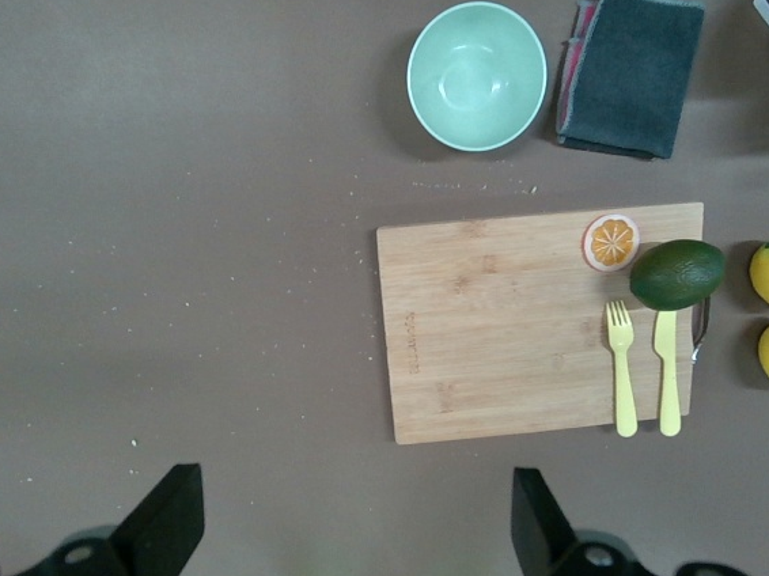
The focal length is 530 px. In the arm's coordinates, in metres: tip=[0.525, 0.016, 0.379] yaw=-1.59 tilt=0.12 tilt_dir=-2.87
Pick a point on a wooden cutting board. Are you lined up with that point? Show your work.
Wooden cutting board: pixel (503, 328)
Where the gripper would land: (370, 263)
Gap right in the image ≈ 0.136 m
Gap up in the image ≈ -0.068 m
Image right, in the arm's axes = (cos(yaw), sin(yaw)) = (cos(-1.59), sin(-1.59)) = (-0.019, -1.000)
Image up, in the arm's axes = (-sin(yaw), cos(yaw)) = (1.000, -0.019)
Move = gap right · image right + gap up · image up = 0.136 · (-0.019, -1.000) + (-0.068) · (1.000, -0.019) = (-0.071, -0.135) m
Target = tip + move = (0.525, 0.016) + (-0.071, -0.135) = (0.454, -0.119) m
Distance to move = √((-0.071)² + (-0.135)²) = 0.153 m
Lined up (within 0.02 m)? 0.153 ≥ 0.02, so no
